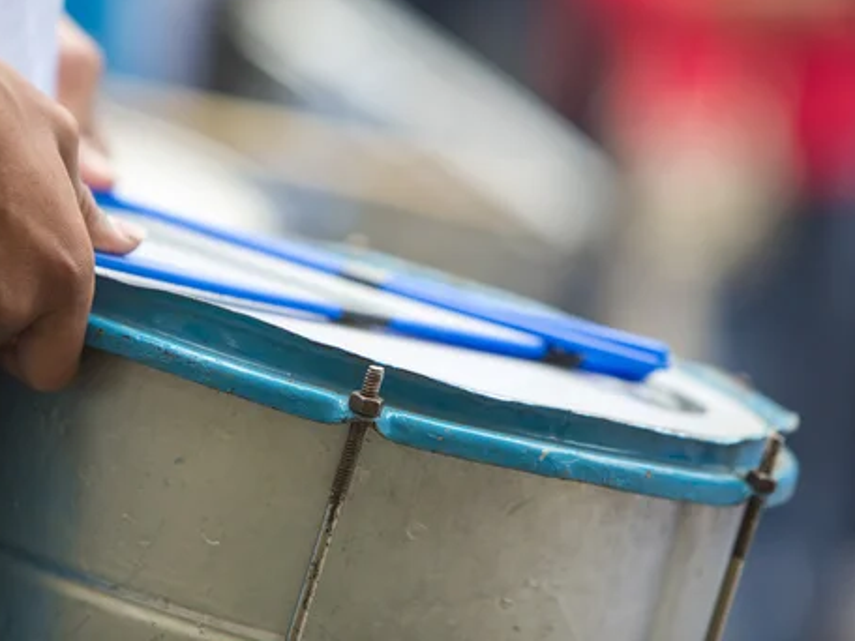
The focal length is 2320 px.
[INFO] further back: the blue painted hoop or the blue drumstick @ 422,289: the blue drumstick
